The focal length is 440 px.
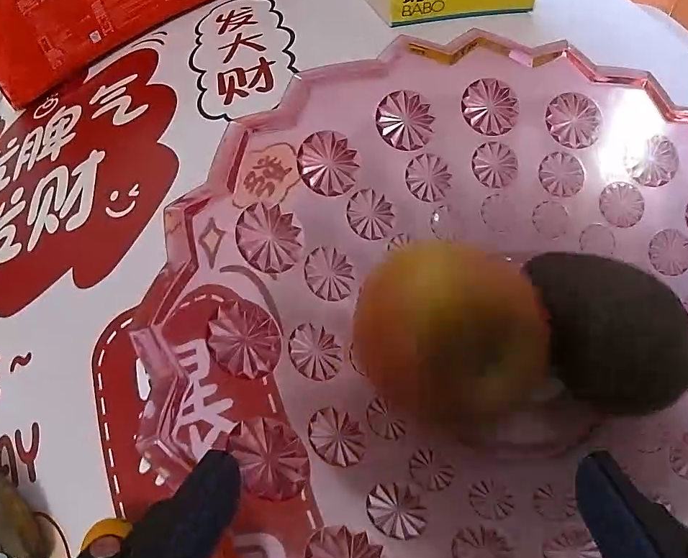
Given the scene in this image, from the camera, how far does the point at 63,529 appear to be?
165 mm

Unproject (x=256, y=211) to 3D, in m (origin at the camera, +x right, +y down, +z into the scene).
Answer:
(-0.034, -0.026, 0.169)

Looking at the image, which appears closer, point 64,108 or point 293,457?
point 293,457

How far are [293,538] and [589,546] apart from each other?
0.104 m

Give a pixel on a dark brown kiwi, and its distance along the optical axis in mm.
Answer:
(617, 338), 126 mm

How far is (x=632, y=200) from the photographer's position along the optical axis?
181 mm

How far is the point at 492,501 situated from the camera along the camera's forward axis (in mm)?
142

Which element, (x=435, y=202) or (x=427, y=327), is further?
(x=435, y=202)

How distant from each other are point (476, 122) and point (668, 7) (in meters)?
1.937

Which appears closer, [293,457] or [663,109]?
[293,457]

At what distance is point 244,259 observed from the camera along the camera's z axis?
16.2 cm

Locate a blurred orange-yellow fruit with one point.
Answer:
[447, 338]

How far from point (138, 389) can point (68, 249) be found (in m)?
0.119

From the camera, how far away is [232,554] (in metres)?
0.098

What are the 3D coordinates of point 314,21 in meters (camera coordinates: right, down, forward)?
(-0.032, -0.221, 0.333)

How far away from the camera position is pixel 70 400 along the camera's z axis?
198 millimetres

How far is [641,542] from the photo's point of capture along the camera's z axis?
0.202ft

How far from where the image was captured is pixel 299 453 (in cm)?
13.8

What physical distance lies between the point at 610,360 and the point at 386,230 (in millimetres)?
109
